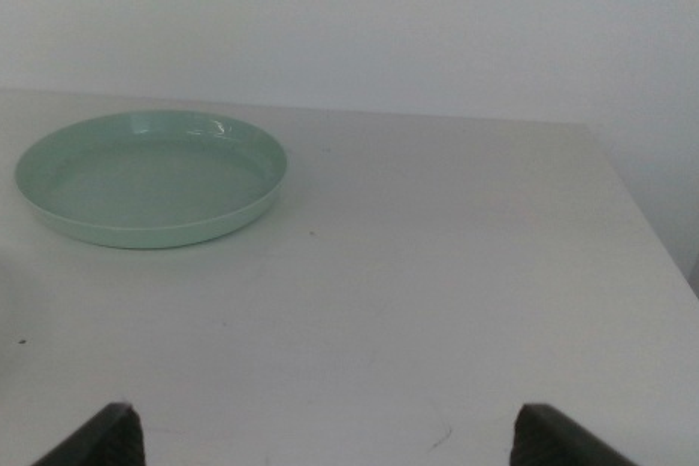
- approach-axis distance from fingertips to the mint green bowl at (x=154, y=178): 37.9 cm
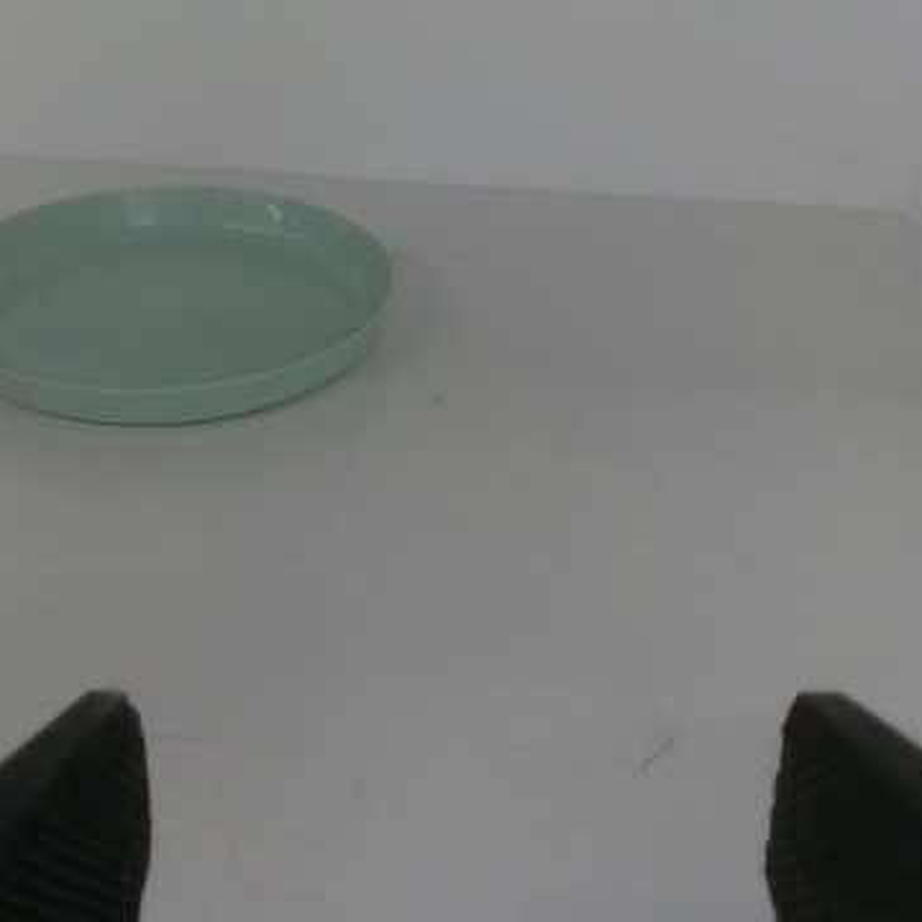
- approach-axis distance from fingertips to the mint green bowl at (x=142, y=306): 37.6 cm
